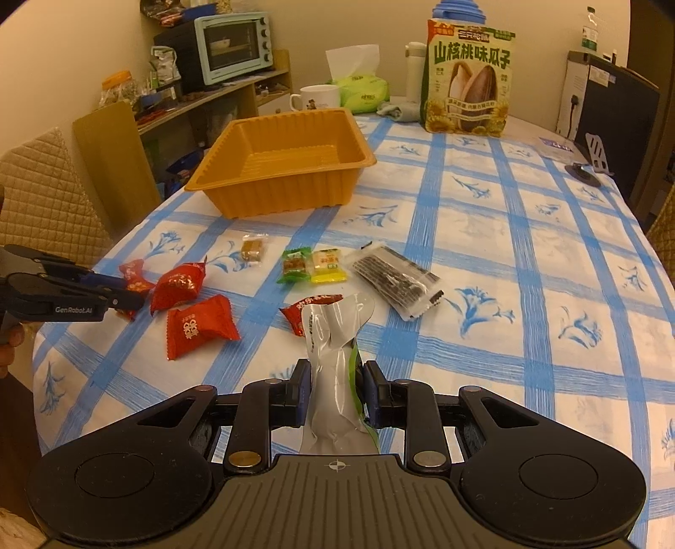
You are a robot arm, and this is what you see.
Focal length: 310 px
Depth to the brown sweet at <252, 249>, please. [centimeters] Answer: 31.2 centimeters, roughly.
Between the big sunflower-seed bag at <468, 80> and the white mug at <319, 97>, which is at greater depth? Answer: The white mug.
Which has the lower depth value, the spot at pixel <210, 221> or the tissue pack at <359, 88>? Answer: Looks like the spot at pixel <210, 221>.
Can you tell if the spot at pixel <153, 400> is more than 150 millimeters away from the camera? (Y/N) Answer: Y.
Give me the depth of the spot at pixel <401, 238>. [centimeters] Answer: 32.9 centimeters, roughly.
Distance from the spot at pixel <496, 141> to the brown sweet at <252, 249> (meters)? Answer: approx 0.568 meters
